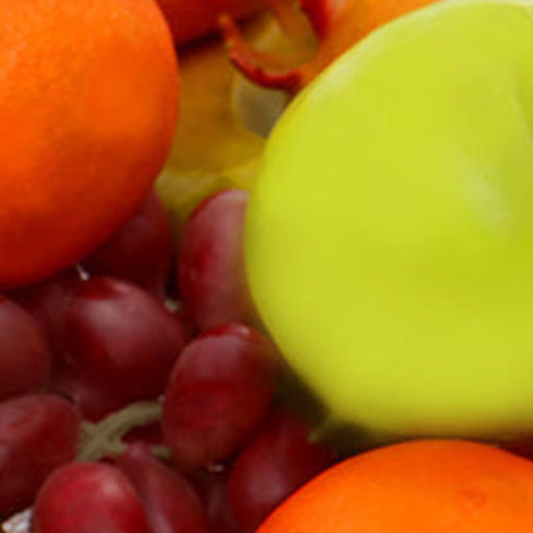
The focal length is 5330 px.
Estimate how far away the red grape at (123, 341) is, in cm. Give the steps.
Endpoints: (118, 279), (118, 406)
Real span ≈ 2.1 cm
Span in pixels = 406 - 279 = 127 px
Depth = focal length · real span / span in pixels = 5330 · 2.1 / 127 = 88.1 cm
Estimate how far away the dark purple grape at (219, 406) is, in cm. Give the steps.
Endpoints: (217, 328), (217, 467)
Real span ≈ 2.3 cm
Span in pixels = 467 - 328 = 139 px
Depth = focal length · real span / span in pixels = 5330 · 2.3 / 139 = 88.2 cm
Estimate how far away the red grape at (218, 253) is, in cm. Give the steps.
Endpoints: (211, 197), (217, 328)
Real span ≈ 2.2 cm
Span in pixels = √((217 - 211)² + (328 - 197)²) = 131 px
Depth = focal length · real span / span in pixels = 5330 · 2.2 / 131 = 89.5 cm
